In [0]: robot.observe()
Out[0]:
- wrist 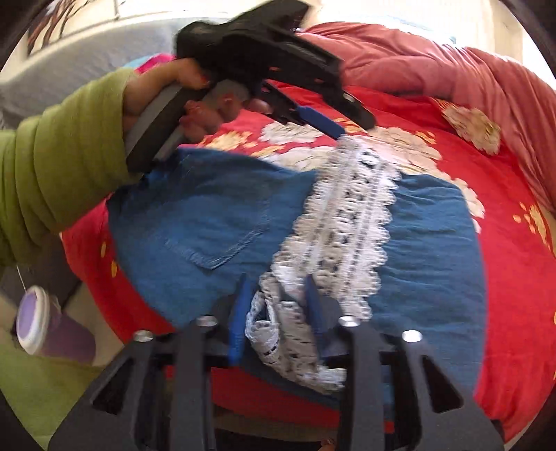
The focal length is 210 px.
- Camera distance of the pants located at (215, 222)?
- That's 17.0 centimetres.
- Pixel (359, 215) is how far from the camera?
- Depth: 14.6 centimetres.
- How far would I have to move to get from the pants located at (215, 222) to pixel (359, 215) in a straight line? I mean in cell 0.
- My estimate is 11.2 centimetres.
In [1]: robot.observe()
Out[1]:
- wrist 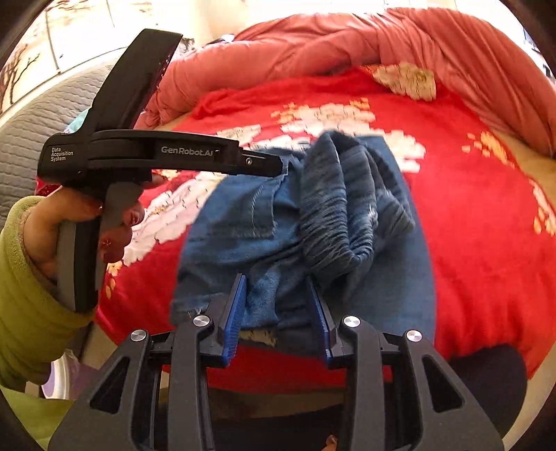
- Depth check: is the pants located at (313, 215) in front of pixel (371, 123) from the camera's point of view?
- Yes
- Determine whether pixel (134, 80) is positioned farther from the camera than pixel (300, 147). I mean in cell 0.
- No
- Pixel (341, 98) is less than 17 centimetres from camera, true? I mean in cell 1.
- No
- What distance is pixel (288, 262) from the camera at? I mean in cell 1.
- That's 11.9 centimetres.
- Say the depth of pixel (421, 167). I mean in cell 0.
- Looks like 24.8 centimetres.
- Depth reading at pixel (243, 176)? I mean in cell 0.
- About 20.8 centimetres.
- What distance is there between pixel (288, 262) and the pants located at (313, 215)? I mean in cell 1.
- Best guess: 3.0 centimetres.
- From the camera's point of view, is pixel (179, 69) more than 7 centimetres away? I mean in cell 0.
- Yes
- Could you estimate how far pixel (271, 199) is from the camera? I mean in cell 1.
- About 13.9 centimetres from the camera.
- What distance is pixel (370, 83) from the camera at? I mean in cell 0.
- About 43.1 centimetres.
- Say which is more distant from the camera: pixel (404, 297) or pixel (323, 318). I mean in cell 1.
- My answer is pixel (404, 297).
